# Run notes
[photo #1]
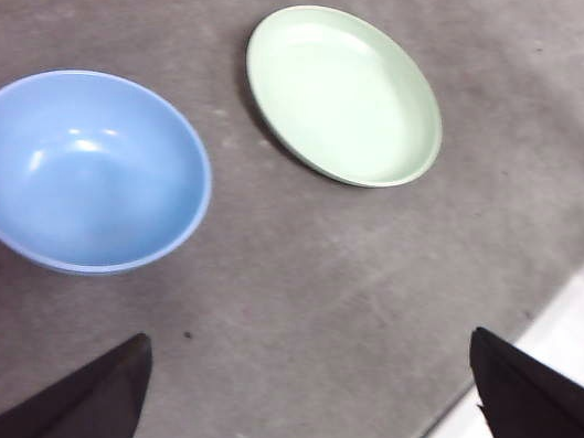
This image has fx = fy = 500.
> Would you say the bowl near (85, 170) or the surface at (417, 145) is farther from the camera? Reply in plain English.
It would be the surface at (417, 145).
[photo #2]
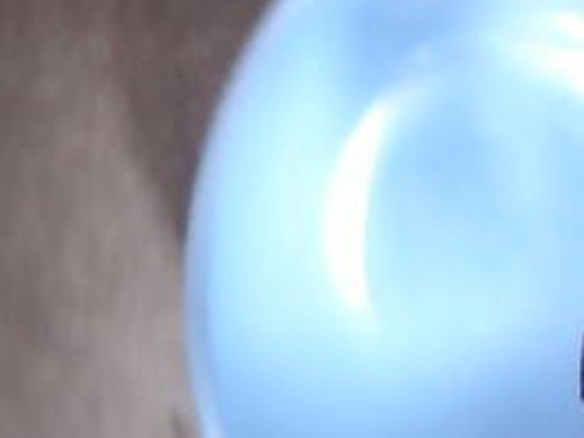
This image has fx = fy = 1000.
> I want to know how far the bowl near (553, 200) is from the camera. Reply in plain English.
Around 19.5 cm.
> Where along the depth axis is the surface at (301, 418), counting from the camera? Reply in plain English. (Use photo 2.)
I'd say 17.6 cm.
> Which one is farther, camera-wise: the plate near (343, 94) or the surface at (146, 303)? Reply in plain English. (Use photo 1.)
The plate near (343, 94), by depth.
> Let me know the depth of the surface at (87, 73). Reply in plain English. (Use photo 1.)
I'd estimate 32.8 cm.
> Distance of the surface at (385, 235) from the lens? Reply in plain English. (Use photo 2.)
It's about 19.0 cm away.
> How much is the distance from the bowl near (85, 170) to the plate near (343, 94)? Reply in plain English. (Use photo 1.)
The distance is about 25.5 cm.
